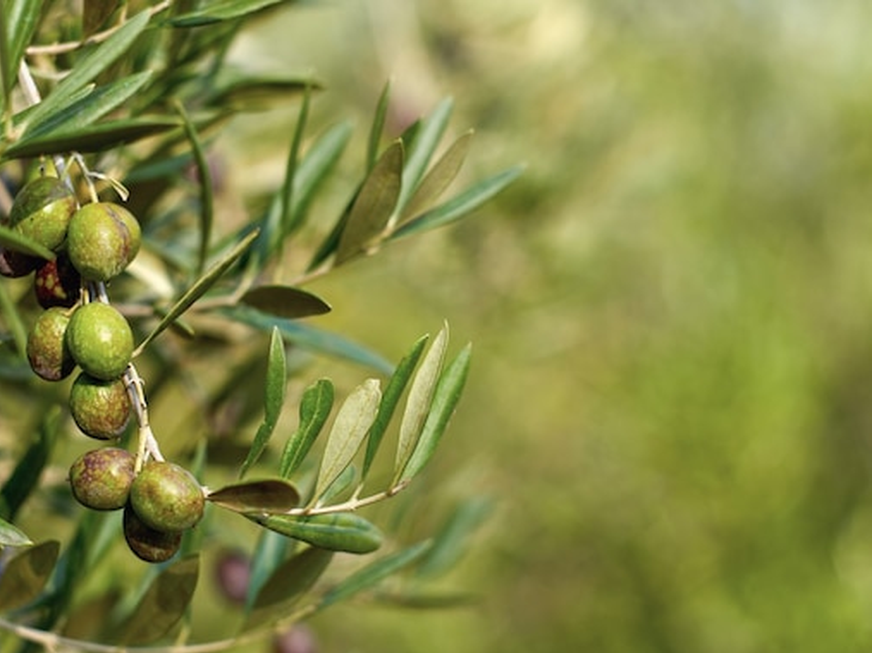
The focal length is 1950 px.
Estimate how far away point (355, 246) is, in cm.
62.0
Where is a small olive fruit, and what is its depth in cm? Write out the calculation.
Location: (100, 341)
Edges: (86, 305), (114, 378)
Size in the image = sqrt((114 - 86)^2 + (378 - 305)^2) = 78 px
True size: about 1.8 cm
Distance from the camera = focal length * true size / size in the image = 1950 * 1.8 / 78 = 45.0 cm
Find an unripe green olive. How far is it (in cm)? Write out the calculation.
Location: (102, 241)
Edges: (90, 280), (112, 203)
Size in the image = sqrt((112 - 90)^2 + (280 - 203)^2) = 80 px
True size: about 1.9 cm
Distance from the camera = focal length * true size / size in the image = 1950 * 1.9 / 80 = 46.3 cm
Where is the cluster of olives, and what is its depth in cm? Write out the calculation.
Location: (97, 358)
Edges: (42, 176), (155, 561)
Size in the image = sqrt((155 - 42)^2 + (561 - 176)^2) = 401 px
True size: about 9.6 cm
Distance from the camera = focal length * true size / size in the image = 1950 * 9.6 / 401 = 46.7 cm
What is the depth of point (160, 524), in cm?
45.8
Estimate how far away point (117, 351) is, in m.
0.455
